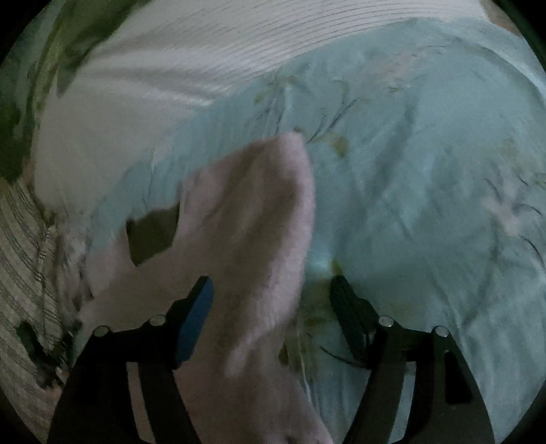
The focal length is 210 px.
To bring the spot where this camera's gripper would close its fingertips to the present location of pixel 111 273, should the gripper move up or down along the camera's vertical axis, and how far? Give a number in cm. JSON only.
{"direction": "down", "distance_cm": 5.1}

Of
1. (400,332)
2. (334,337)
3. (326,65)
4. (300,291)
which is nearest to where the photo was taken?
(400,332)

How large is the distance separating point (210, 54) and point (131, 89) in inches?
6.66

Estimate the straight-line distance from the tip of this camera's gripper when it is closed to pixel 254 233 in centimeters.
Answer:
3.7

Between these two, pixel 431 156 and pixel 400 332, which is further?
pixel 431 156

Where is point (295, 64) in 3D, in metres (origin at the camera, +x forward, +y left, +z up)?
(0.250, -0.037, 0.246)

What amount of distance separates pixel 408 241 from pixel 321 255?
48 mm

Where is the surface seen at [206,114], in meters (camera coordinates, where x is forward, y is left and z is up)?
(0.328, 0.116, 0.202)

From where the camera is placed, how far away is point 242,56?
10.87 inches

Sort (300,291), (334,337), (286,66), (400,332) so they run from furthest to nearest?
1. (286,66)
2. (300,291)
3. (334,337)
4. (400,332)

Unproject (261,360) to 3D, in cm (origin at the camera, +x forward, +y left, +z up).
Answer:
(9.5, 0.5, -7.1)

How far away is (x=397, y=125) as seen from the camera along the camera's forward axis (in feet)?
0.380

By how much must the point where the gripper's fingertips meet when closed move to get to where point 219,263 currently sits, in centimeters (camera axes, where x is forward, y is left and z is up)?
(2.8, 4.1, 0.8)

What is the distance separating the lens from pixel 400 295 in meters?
0.082

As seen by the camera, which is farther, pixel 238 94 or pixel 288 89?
pixel 238 94

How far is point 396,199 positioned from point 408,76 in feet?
0.444

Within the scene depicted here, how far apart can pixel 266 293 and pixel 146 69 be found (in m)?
0.426

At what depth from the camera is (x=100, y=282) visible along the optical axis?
315 mm

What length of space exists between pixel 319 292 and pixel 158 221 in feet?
0.808

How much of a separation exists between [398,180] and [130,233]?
37.8 cm

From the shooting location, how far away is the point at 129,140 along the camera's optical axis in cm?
36.8

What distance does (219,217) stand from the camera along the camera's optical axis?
0.622ft

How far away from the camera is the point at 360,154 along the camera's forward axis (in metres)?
0.124

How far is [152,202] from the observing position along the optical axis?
1.000 feet

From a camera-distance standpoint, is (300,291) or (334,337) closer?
(334,337)

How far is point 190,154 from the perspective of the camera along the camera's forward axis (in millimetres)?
292

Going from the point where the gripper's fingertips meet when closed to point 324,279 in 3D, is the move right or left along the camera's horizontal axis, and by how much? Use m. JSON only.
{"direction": "right", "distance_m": 0.027}
